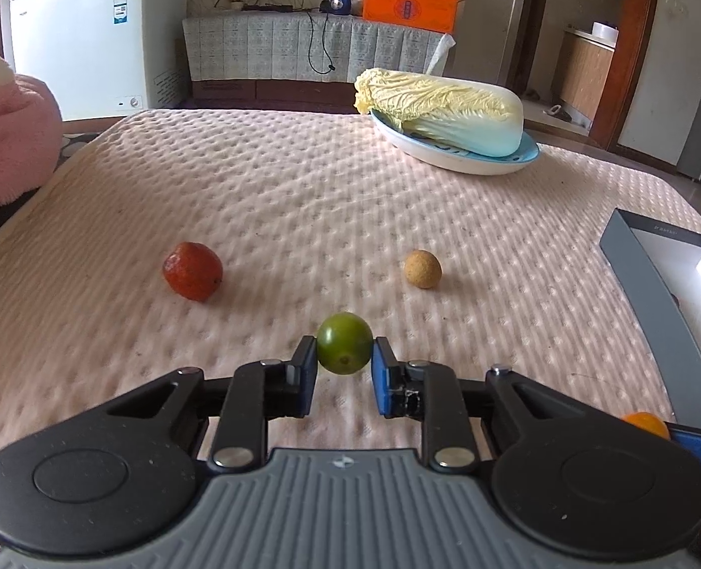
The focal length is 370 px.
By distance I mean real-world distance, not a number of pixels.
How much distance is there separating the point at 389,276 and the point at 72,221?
0.841 ft

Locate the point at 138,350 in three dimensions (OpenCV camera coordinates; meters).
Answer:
(-0.113, 0.037, 0.175)

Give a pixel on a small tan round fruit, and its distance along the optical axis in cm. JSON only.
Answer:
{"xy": [422, 269], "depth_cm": 22.4}

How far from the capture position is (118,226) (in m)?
0.243

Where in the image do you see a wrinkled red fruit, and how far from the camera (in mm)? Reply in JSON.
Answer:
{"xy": [192, 271], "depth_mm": 192}

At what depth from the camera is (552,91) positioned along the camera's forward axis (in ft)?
9.153

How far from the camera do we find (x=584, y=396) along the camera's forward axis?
0.182 meters

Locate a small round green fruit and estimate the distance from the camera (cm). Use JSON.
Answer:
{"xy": [345, 349], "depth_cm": 14.4}

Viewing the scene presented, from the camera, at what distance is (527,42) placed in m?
2.526

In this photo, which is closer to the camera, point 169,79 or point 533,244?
point 533,244

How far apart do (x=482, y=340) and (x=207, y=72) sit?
1750 mm

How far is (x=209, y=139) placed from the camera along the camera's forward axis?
1.177 feet

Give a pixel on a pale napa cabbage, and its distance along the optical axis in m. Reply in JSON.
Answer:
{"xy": [442, 112], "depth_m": 0.357}

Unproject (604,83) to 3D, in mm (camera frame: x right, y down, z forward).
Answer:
(1969, -1497, 2069)

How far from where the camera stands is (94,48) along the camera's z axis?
1079 millimetres

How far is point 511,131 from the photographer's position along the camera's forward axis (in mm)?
353

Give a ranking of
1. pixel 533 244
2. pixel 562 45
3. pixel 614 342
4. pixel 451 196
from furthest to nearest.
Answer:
pixel 562 45
pixel 451 196
pixel 533 244
pixel 614 342

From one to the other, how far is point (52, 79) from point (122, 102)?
17.13 inches

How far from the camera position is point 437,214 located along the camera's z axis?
0.989 ft

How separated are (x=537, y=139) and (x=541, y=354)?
2282 mm

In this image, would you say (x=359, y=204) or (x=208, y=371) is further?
(x=359, y=204)

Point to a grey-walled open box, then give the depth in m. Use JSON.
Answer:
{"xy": [657, 305], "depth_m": 0.206}

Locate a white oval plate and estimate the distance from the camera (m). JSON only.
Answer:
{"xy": [452, 161], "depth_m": 0.335}
